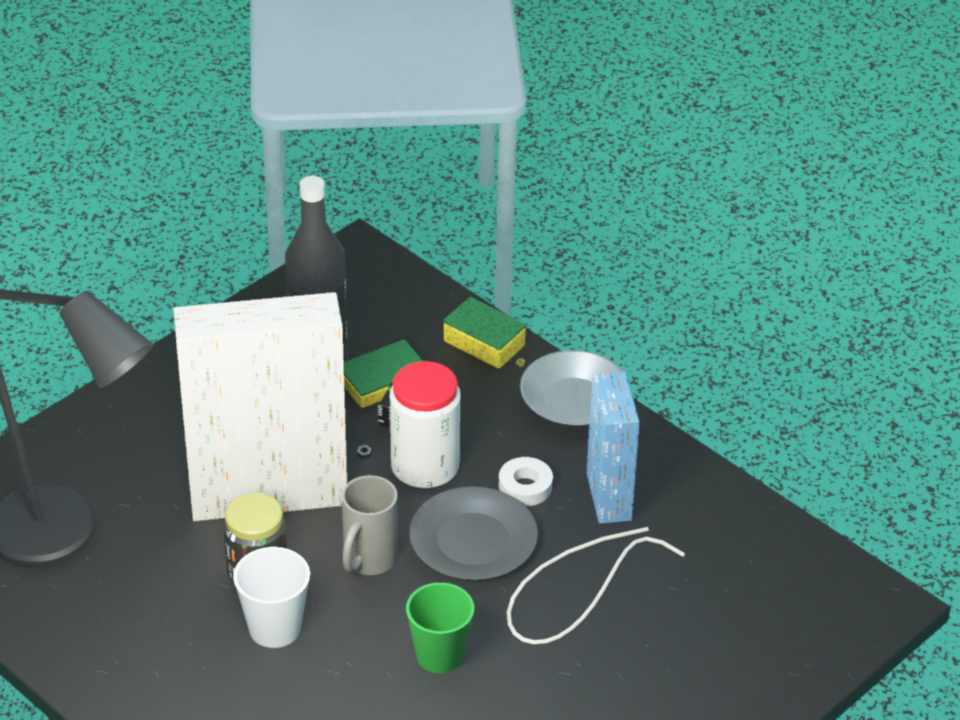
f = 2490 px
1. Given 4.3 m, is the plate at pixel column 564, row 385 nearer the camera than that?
Yes.
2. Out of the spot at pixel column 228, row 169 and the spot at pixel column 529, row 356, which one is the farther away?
The spot at pixel column 228, row 169.
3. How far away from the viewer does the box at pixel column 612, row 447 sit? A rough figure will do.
3.0 m.
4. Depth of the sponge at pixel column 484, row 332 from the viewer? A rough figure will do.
3.3 m.
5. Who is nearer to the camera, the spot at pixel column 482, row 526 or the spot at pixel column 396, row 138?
The spot at pixel column 482, row 526.
